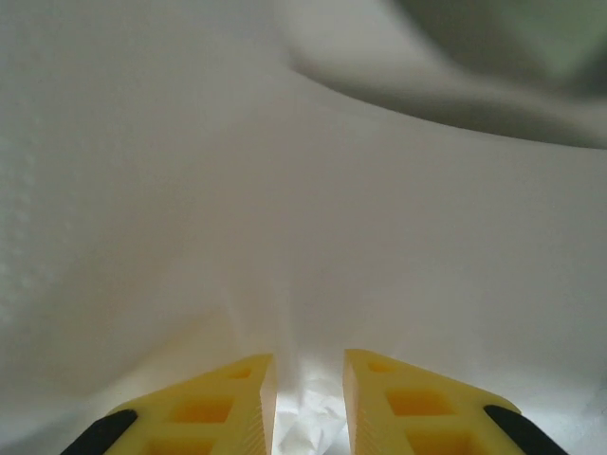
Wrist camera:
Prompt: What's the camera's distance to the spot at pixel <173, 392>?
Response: Approx. 69 mm.

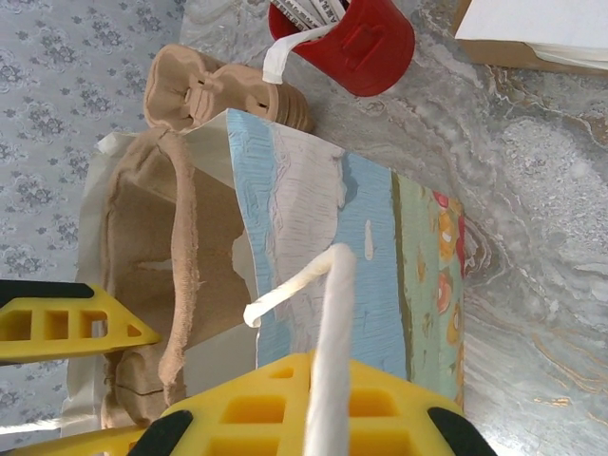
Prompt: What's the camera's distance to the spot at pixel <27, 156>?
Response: Approx. 578 mm.

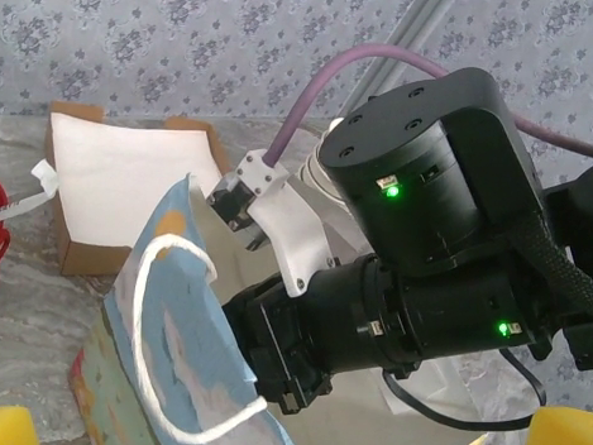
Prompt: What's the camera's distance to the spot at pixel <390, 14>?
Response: Approx. 859 mm.

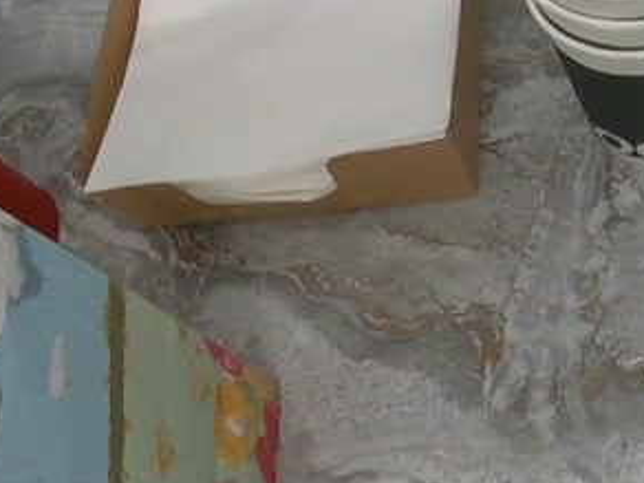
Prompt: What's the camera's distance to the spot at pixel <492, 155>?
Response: Approx. 444 mm.

